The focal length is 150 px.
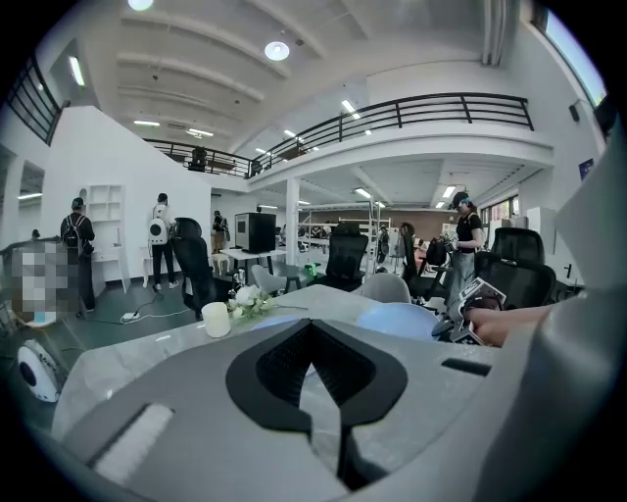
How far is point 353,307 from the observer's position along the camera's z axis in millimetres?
634

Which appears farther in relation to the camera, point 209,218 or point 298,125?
point 298,125

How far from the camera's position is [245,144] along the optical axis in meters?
5.523

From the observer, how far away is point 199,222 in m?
2.856

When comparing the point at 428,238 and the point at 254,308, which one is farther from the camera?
the point at 428,238

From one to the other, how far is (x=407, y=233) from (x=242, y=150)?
8.457 m

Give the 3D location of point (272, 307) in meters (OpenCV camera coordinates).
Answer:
(-0.155, 0.247, 0.574)

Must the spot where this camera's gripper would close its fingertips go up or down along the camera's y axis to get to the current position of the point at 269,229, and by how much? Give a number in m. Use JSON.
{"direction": "up", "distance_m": 0.268}

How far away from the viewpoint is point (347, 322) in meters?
0.525

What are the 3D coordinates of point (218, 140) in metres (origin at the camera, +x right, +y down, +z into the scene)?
(-4.612, -5.380, 5.781)

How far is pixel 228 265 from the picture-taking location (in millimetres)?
3062

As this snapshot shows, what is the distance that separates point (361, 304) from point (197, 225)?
1.258 meters

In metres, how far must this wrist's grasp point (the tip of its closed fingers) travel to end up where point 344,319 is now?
0.509

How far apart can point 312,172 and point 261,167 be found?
315.7cm

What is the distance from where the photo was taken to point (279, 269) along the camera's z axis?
3722 mm

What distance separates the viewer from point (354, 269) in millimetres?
1688

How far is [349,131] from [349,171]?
93.6cm

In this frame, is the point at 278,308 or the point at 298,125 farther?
the point at 298,125

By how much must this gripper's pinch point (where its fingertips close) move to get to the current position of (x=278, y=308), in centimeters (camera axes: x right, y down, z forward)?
(-14.5, 20.9, 49.0)

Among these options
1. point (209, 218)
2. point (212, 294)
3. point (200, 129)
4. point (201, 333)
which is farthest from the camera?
point (200, 129)

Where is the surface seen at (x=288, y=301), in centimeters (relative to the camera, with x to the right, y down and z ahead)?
(-10.4, 25.6, 67.1)

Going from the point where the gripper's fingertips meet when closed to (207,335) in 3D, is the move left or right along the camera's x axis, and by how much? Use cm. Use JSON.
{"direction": "left", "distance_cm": 34.9}

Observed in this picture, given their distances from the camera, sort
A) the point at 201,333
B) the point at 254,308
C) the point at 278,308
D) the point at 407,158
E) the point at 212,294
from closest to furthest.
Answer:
the point at 201,333, the point at 254,308, the point at 278,308, the point at 212,294, the point at 407,158

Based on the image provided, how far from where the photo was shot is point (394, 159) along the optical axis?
86.02 inches

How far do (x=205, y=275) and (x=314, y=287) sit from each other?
3.038 ft

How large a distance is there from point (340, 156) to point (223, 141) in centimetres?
701.7

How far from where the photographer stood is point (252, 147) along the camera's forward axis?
6515mm
